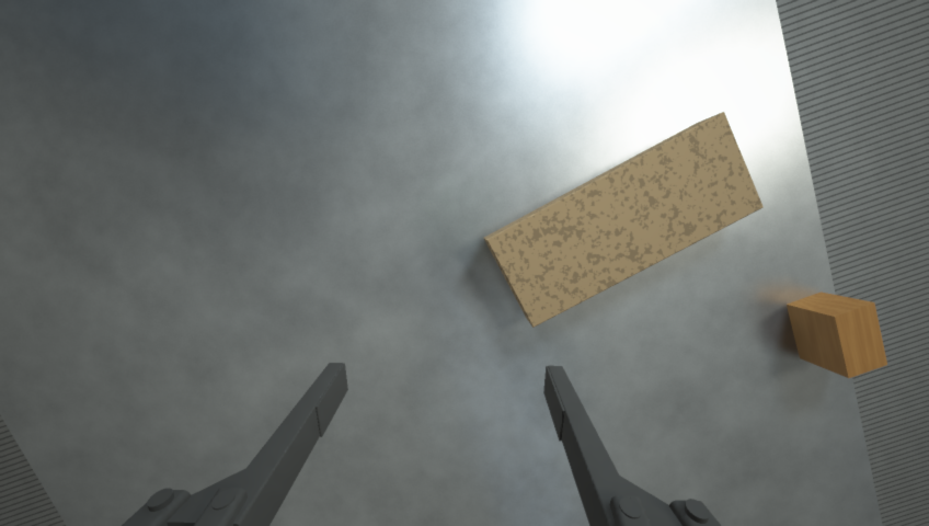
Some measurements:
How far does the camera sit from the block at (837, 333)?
roughly 232 millimeters

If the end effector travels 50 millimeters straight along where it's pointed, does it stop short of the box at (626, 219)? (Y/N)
Y

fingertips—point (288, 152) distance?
roughly 210 millimeters

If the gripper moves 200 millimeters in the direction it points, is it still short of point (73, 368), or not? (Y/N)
N

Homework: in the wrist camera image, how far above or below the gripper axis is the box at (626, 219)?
48 millimeters up

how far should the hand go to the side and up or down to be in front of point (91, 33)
260 millimeters to the left; 174 millimeters up

